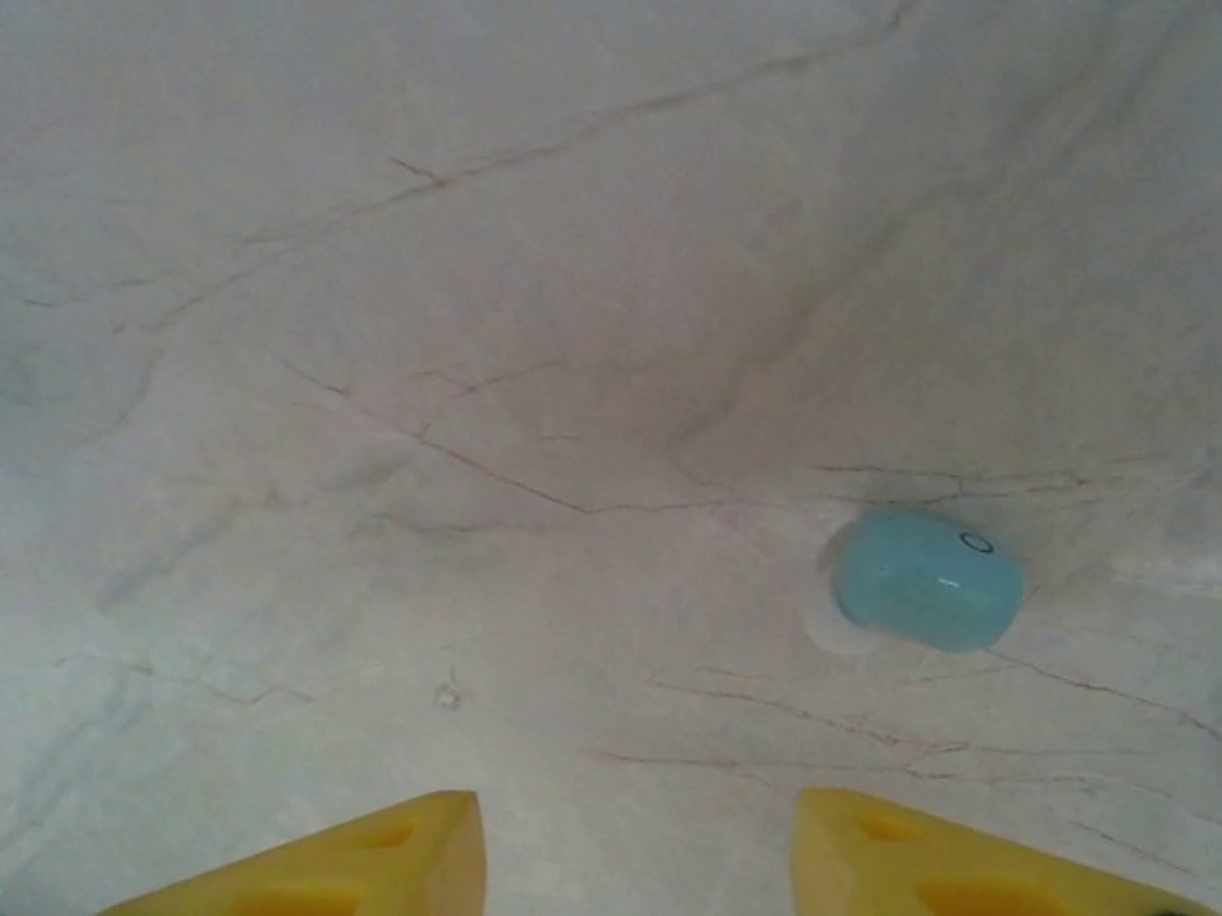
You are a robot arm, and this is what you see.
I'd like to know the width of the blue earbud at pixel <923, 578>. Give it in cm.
1.5 centimeters

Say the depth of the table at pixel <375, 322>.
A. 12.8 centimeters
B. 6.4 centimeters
A.

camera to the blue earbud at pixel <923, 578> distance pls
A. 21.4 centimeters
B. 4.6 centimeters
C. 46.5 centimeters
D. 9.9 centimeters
D.

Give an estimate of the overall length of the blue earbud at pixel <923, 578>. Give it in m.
0.022 meters

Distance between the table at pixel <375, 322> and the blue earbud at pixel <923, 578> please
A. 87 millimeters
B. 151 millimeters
A.

